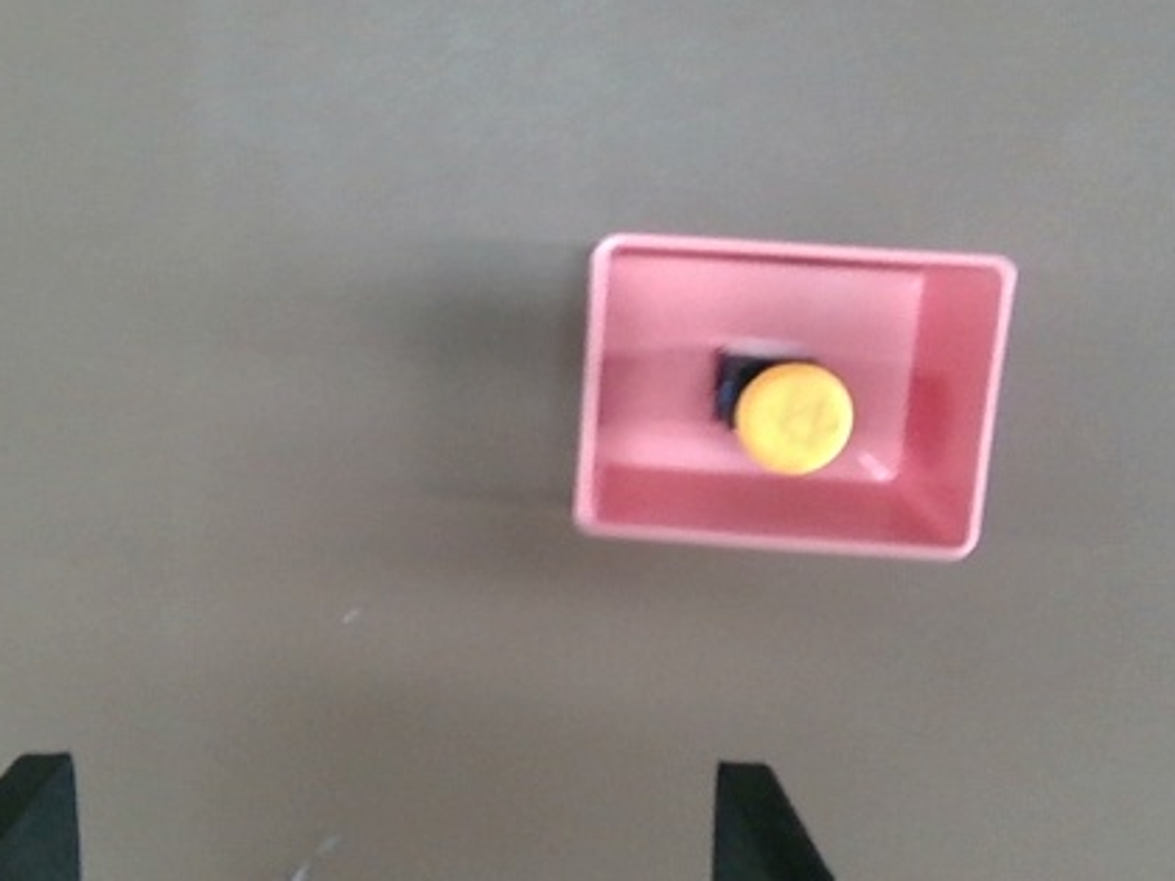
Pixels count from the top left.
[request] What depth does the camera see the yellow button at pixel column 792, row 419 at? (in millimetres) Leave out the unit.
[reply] 376
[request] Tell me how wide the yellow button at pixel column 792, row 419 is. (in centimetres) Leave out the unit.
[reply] 3.9
